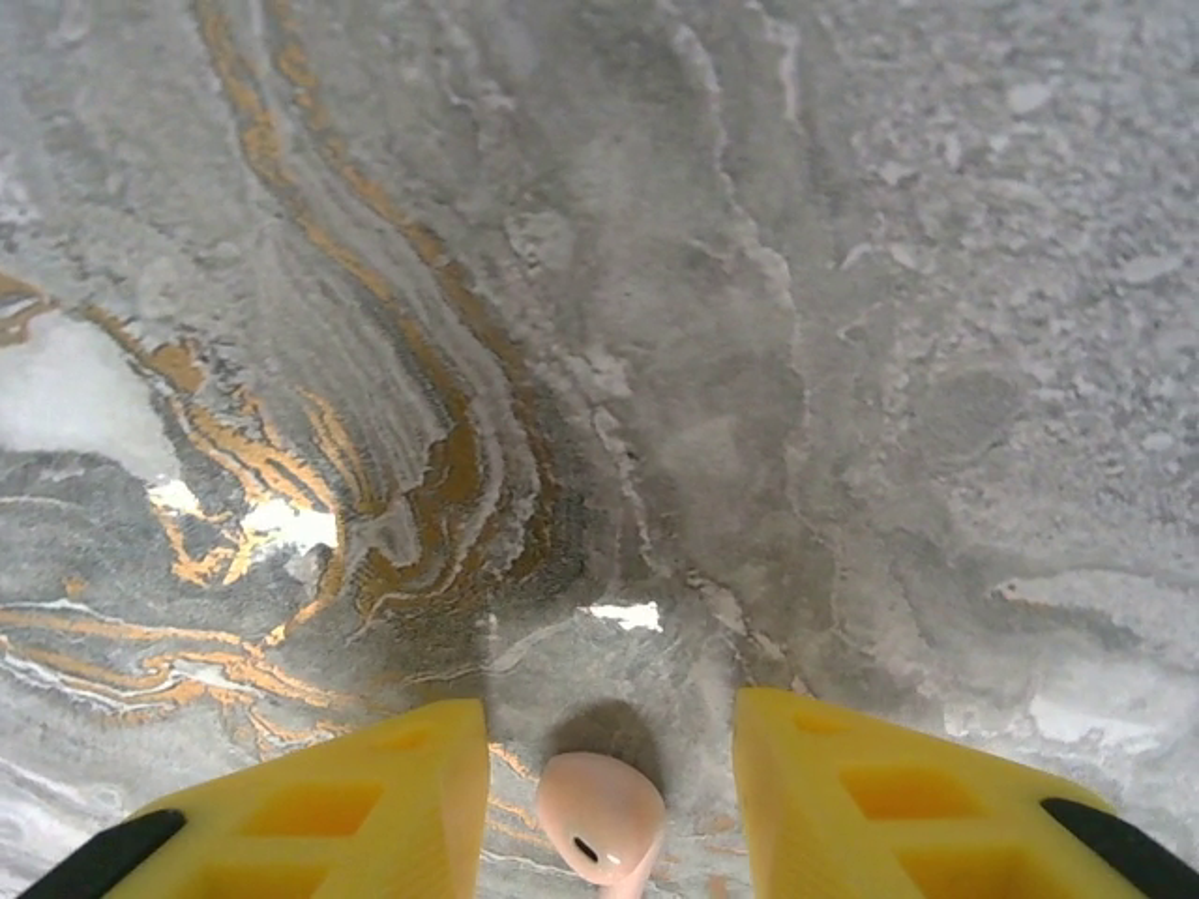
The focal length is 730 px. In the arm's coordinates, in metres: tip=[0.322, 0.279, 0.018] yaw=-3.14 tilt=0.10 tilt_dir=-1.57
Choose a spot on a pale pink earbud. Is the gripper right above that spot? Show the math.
Pale pink earbud: at (602, 813)
Going straight down, the gripper lands at: (610, 711)
Error right in the picture ~ -0.001 m
Error up in the picture ~ -0.010 m
Picture right, in the arm's axes = (cos(yaw), sin(yaw)) = (cos(-3.14), sin(-3.14)) = (-1.000, -0.002)
Picture up, in the arm's axes = (-sin(yaw), cos(yaw)) = (0.002, -1.000)
Move = error right * picture right + error up * picture up = -0.001 * (-1.000, -0.002) + (-0.010) * (0.002, -1.000) = (0.001, 0.010) m
Target = tip + move = (0.322, 0.279) + (0.001, 0.010) = (0.323, 0.289) m
Distance to move = sqrt(0.001**2 + 0.010**2) = 0.010 m
Lined up (within 0.02 m)? 0.010 < 0.02, so yes
